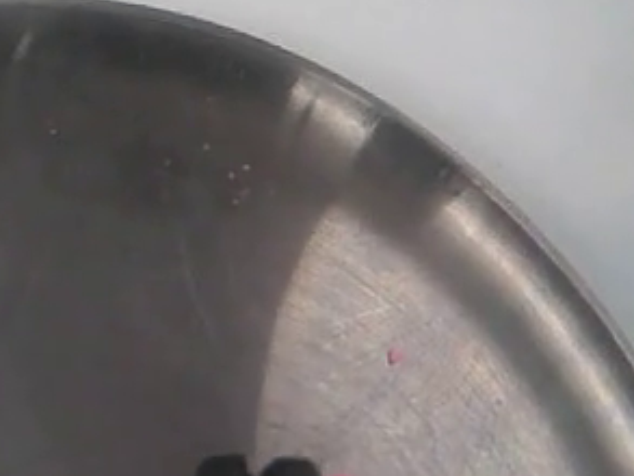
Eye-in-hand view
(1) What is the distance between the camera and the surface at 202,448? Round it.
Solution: 20 centimetres
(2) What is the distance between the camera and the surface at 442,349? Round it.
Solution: 25 centimetres
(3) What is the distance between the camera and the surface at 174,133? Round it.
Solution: 23 centimetres
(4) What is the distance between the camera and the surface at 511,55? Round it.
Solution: 34 centimetres
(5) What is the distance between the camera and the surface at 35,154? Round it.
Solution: 21 centimetres
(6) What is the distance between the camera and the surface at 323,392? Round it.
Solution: 23 centimetres
